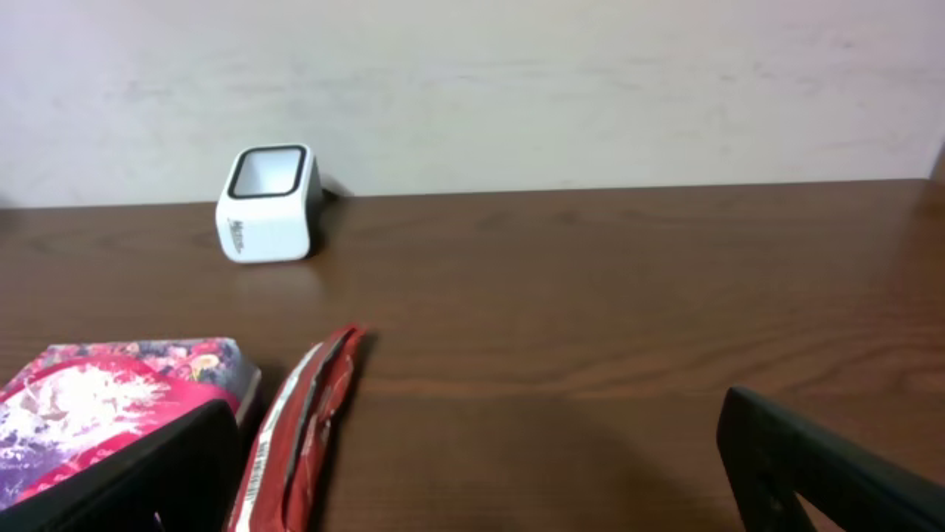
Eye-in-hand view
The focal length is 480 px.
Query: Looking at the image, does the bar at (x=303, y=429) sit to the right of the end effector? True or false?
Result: false
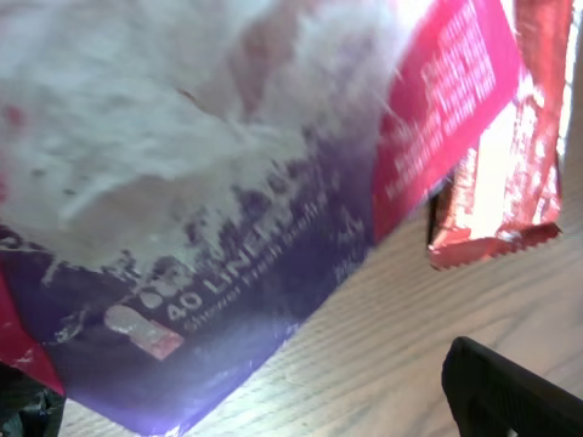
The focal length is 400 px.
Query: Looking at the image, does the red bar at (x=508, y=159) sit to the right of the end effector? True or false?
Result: true
